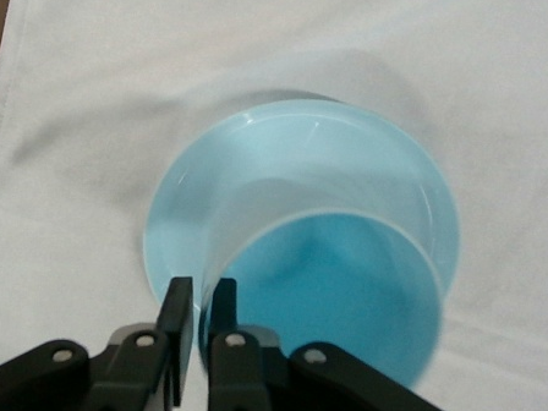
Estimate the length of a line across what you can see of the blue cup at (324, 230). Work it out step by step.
Real span ~ 18.5 cm
Edges: (159, 185), (454, 266)
Apparent span = sqrt((454 - 159)**2 + (266 - 185)**2) = 306 px
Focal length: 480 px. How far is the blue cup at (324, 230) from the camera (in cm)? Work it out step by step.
Distance from the camera = focal length * real span / apparent span = 480 * 18.5 / 306 = 29.0 cm
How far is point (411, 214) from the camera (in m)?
0.277
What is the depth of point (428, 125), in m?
0.271
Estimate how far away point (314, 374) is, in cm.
10.4
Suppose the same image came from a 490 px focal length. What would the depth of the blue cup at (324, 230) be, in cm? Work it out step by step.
Distance from the camera = focal length * real span / apparent span = 490 * 18.5 / 306 = 29.6 cm
